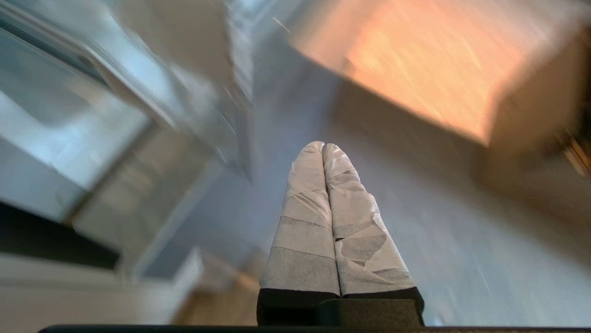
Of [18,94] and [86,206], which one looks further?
[86,206]

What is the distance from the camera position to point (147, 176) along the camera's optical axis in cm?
24.7

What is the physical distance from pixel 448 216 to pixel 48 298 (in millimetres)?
1080

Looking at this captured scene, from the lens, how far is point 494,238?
1018mm

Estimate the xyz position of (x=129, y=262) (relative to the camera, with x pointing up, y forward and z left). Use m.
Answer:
(-0.069, 0.222, 0.121)

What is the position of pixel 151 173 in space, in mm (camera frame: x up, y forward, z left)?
(-4, 248, 116)

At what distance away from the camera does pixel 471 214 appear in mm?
1055

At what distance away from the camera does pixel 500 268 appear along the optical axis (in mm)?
979

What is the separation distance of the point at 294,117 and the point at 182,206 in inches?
15.96

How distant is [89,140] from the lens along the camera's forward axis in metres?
0.23

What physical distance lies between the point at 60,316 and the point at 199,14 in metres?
0.33

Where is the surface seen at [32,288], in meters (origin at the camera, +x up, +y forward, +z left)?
(-0.102, 0.257, 0.222)

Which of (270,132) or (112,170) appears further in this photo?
(270,132)

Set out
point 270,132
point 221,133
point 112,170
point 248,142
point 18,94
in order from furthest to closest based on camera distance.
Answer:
point 270,132 > point 248,142 > point 221,133 > point 112,170 > point 18,94

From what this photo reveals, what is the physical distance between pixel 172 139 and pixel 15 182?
0.11m

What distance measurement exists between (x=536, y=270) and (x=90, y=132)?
128.2 centimetres

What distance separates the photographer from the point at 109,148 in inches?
9.52

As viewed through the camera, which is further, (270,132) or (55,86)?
(270,132)

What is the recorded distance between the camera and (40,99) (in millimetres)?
190

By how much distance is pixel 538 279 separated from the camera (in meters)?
0.98

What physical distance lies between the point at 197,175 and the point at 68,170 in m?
0.09

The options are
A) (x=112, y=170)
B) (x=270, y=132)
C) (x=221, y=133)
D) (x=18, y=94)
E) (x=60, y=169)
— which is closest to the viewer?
(x=18, y=94)

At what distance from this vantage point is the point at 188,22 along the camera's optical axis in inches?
11.52
